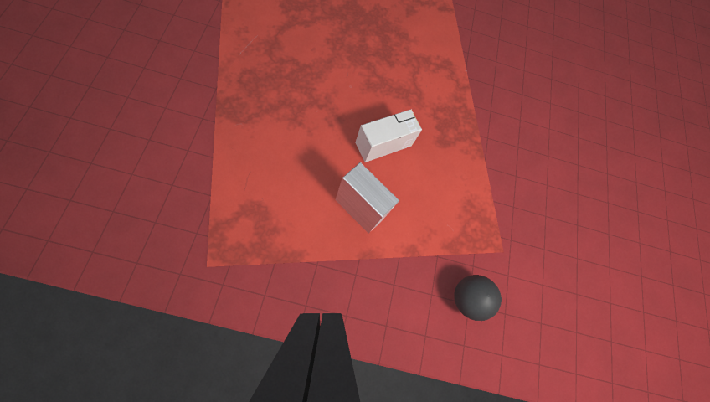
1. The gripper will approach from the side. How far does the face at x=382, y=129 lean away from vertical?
90 degrees.
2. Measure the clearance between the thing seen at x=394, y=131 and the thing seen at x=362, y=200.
1.3 inches.
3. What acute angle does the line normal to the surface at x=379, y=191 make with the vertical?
0 degrees.
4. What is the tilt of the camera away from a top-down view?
20 degrees.
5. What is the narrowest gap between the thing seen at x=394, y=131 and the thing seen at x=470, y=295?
6.0 inches.
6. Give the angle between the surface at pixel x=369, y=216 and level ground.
90 degrees.
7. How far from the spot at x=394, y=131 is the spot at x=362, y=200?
3.7 inches.
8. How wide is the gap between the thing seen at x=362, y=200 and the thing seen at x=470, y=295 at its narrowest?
3.8 inches.
